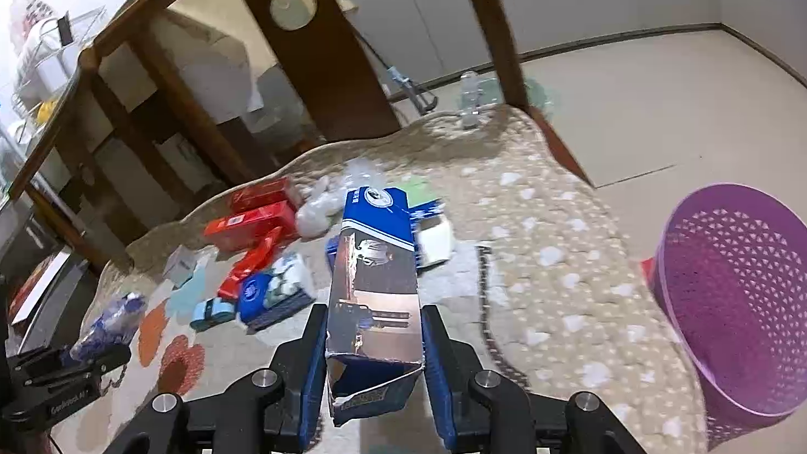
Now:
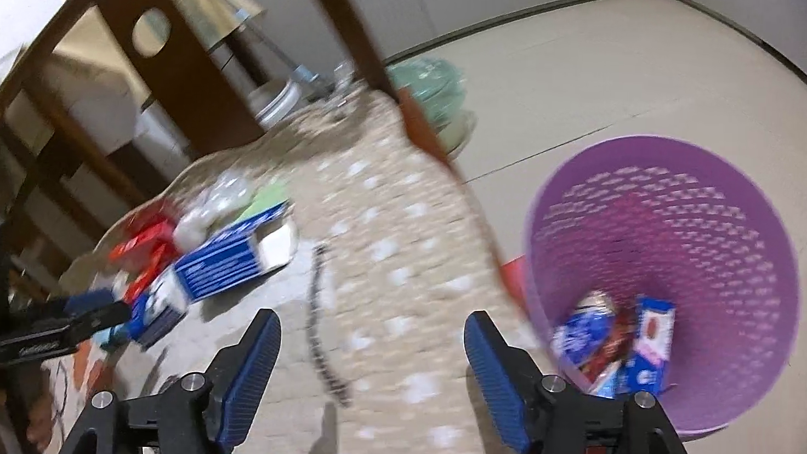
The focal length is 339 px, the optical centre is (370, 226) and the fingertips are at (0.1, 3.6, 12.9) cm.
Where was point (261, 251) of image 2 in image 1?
[422, 244]
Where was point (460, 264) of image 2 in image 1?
[621, 274]
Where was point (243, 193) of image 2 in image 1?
[378, 185]
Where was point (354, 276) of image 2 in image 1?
[524, 278]
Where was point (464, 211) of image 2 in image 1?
[618, 231]
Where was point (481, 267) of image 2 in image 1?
[639, 278]
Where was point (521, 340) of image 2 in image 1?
[671, 336]
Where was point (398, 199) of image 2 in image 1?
[557, 212]
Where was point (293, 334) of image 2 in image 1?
[463, 328]
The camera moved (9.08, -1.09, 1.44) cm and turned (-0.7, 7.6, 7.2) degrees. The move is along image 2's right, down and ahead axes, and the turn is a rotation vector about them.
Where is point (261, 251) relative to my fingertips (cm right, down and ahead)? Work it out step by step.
In image 1: (422, 244)
Lens distortion: small
Without the rotation = (422, 244) rotated by (0.7, -7.6, -7.2) degrees = (378, 236)
Disparity in x = 378 - 261 = 117 px
Pixels from centre = 378 - 370 = 8 px
Depth = (focal length * move right - pixels from centre * move ahead) / disparity = (339 * 9.08 - 8 * 1.44) / 117 = (3078.12 - 11.52) / 117 = 3066.6 / 117 = 26.2 cm
Right of the camera ~ -8.8 cm
Down from the camera ~ 2.0 cm
Offset = (right, down, depth) - fingertips = (-8.8, 2.0, 26.2) - (0.1, 3.6, 12.9) = (-8.9, -1.6, 13.3) cm
Between the fingers? no
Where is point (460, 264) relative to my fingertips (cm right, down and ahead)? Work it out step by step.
In image 1: (621, 274)
Lens distortion: too large to triangulate
Estimated depth ~ 17.8 cm
Right of the camera ~ 4.9 cm
Down from the camera ~ 2.0 cm
Offset = (right, down, depth) - fingertips = (4.9, 2.0, 17.8) - (0.1, 3.6, 12.9) = (4.8, -1.6, 4.9) cm
Between the fingers? no
